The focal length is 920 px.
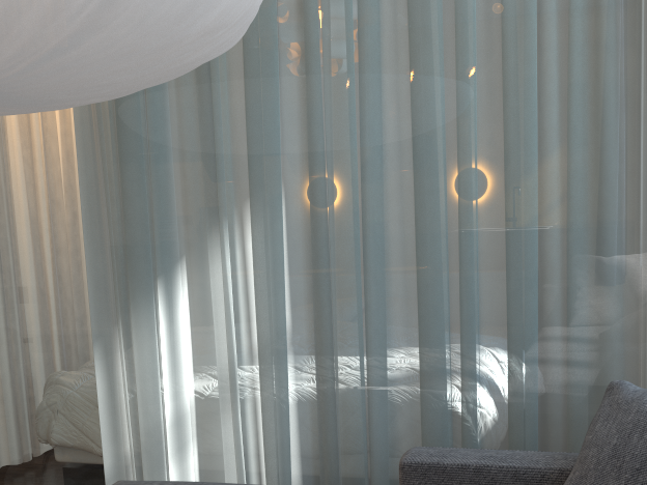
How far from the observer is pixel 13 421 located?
3117mm

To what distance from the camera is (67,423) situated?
3049mm

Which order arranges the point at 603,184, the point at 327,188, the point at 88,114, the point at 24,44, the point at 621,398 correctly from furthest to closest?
the point at 88,114 → the point at 327,188 → the point at 603,184 → the point at 621,398 → the point at 24,44

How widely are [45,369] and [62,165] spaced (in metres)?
0.69

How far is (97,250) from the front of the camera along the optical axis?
9.73ft

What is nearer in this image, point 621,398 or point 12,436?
point 621,398

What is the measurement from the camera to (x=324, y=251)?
8.94 ft

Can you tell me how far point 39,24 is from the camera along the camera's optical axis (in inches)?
54.4

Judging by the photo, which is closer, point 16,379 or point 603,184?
point 603,184

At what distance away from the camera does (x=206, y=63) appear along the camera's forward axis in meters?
2.81

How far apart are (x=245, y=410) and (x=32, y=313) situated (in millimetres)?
821

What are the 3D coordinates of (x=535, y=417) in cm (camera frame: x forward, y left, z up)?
(256, -60, -49)

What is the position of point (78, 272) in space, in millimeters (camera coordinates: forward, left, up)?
(2997, 803, -97)

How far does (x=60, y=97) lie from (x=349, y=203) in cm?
106

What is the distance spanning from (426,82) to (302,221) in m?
0.53

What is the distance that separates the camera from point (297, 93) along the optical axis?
2.72 meters

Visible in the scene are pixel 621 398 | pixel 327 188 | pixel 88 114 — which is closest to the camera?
pixel 621 398

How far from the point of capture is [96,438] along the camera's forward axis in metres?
3.02

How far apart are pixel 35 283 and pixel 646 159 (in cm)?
193

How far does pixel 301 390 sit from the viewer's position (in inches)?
109

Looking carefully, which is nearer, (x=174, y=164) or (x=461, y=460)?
(x=461, y=460)

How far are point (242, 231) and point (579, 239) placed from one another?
98cm

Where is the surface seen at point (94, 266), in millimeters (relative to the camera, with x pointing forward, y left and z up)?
(2974, 742, -79)
